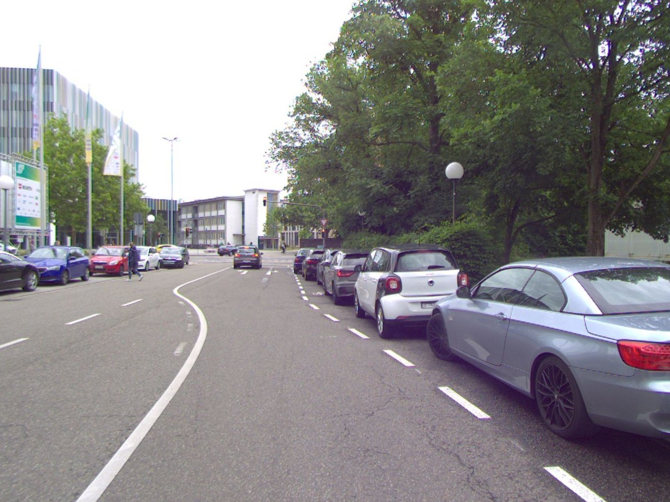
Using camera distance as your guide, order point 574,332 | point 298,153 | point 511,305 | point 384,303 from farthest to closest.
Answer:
point 298,153
point 384,303
point 511,305
point 574,332

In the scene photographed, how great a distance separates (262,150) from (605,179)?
24.2 meters

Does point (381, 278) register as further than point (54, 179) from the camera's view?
No

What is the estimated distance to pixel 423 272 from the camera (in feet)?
26.5

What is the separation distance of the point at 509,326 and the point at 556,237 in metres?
37.2

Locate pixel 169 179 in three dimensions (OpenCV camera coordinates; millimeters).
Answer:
(-21061, -8801, 62264)

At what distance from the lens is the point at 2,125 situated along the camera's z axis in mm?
77012

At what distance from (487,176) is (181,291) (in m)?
10.6

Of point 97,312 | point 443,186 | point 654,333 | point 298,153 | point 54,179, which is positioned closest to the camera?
point 654,333

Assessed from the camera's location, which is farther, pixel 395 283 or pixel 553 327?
pixel 395 283

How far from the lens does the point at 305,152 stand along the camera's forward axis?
104 feet

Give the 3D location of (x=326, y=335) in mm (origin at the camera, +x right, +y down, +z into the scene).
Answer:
(-147, 1381, 8277)

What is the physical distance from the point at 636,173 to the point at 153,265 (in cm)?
2752

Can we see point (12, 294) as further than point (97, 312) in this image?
Yes

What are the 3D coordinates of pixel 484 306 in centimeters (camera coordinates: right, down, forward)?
(164, 58, 534)

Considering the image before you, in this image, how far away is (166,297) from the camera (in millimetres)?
13738

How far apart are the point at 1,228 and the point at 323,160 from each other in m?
18.4

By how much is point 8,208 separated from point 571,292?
81.1 ft

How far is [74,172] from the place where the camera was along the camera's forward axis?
4084 centimetres

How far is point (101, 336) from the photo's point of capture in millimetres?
7938

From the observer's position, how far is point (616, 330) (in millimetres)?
3527

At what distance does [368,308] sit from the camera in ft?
30.4

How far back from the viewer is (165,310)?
11139 millimetres
